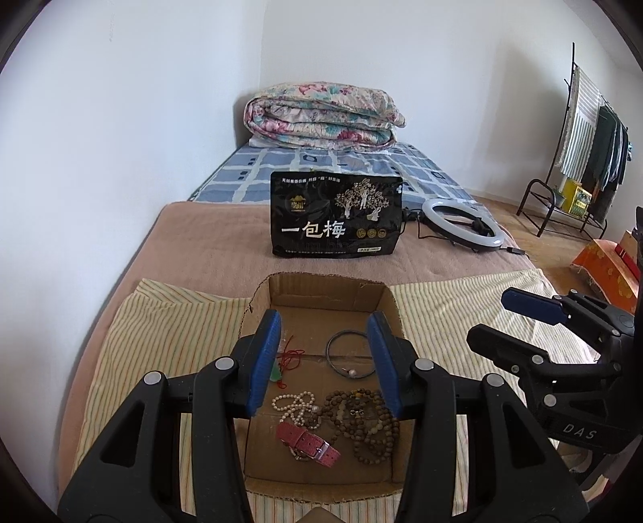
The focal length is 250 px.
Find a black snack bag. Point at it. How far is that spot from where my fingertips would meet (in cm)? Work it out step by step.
Where the fingertips would meet: pixel (321, 319), depth ≈ 13.1 cm
Black snack bag: pixel (335, 215), depth ≈ 42.8 cm
Ahead = object depth - fingertip depth = 42.8 - 13.1 = 29.7 cm
Right of the fingertips ≈ 2.4 cm
Down from the fingertips ≈ -10.3 cm
Total distance = √(ahead² + right² + down²) = √(29.7² + 2.4² + (-10.3)²) = 31.5 cm
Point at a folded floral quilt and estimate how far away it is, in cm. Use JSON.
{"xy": [323, 117], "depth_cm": 99.7}
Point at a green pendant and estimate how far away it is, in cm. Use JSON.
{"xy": [283, 362], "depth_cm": 27.9}
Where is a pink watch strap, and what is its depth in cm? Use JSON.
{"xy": [307, 442], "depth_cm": 16.2}
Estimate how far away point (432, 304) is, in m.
0.379
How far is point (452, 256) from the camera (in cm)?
49.5
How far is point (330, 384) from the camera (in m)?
0.262
